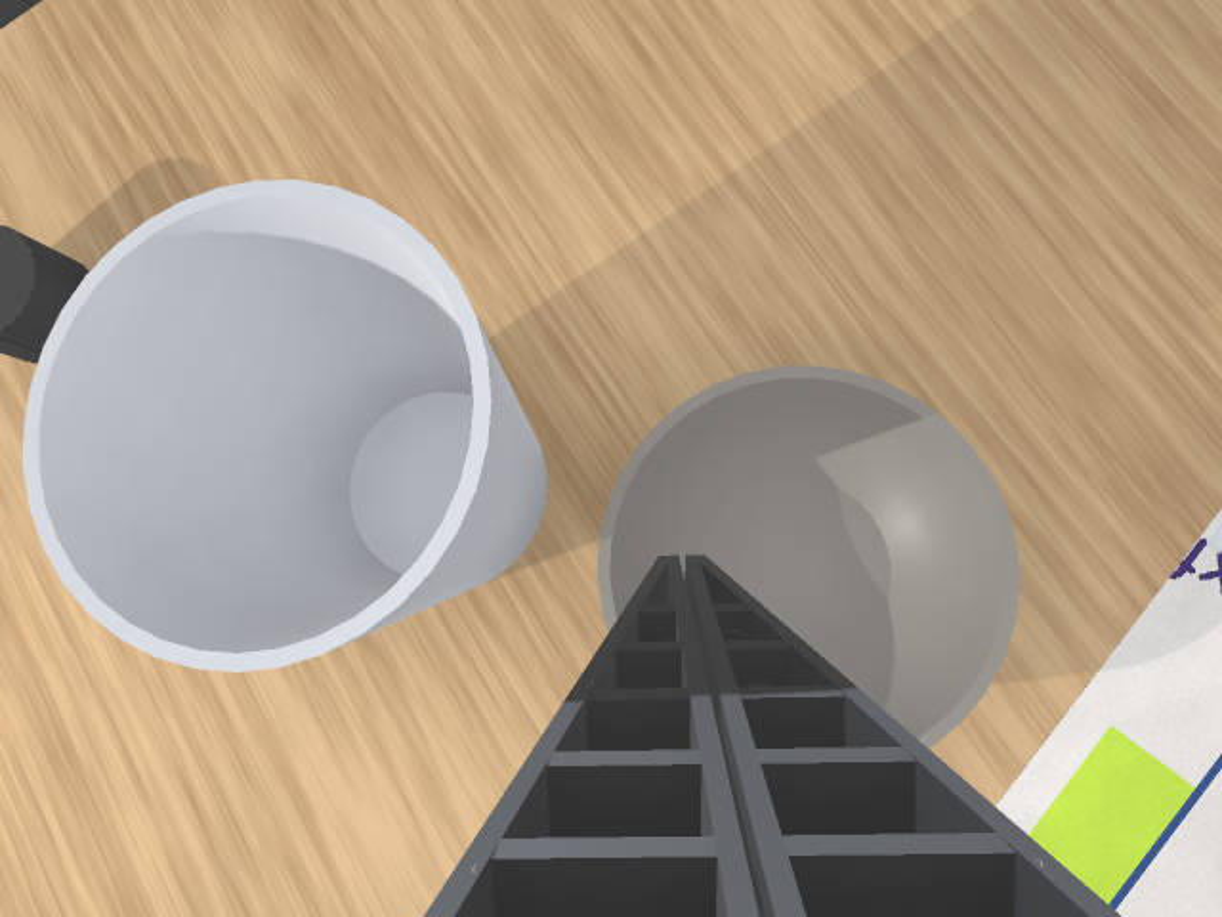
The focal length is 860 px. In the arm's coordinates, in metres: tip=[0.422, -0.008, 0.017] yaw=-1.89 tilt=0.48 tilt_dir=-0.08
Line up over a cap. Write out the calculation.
Cap: at (31, 293)
Going straight down, the gripper lands at: (706, 596)
Gap right in the picture ≈ -0.188 m
Gap up in the picture ≈ 0.087 m
Picture right, in the arm's axes = (cos(yaw), sin(yaw)) = (cos(-1.89), sin(-1.89)) = (-0.314, -0.949)
Picture up, in the arm's axes = (-sin(yaw), cos(yaw)) = (0.949, -0.314)
Move = gap right × picture right + gap up × picture up = -0.188 × (-0.314, -0.949) + 0.087 × (0.949, -0.314) = (0.142, 0.151) m
Target = tip + move = (0.422, -0.008) + (0.142, 0.151) = (0.564, 0.143) m
Distance to move = √(0.142² + 0.151²) = 0.207 m
Lined up before moving (within 0.02 m)? 0.207 ≥ 0.02, so no
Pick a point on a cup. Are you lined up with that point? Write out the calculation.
Cup: at (273, 430)
Going straight down, the gripper lands at: (706, 596)
Gap right in the picture ≈ -0.103 m
Gap up in the picture ≈ 0.042 m
Picture right, in the arm's axes = (cos(yaw), sin(yaw)) = (cos(-1.89), sin(-1.89)) = (-0.314, -0.949)
Picture up, in the arm's axes = (-sin(yaw), cos(yaw)) = (0.949, -0.314)
Move = gap right × picture right + gap up × picture up = -0.103 × (-0.314, -0.949) + 0.042 × (0.949, -0.314) = (0.072, 0.085) m
Target = tip + move = (0.422, -0.008) + (0.072, 0.085) = (0.494, 0.077) m
Distance to move = √(0.072² + 0.085²) = 0.111 m
Lined up (within 0.02 m)? 0.111 ≥ 0.02, so no
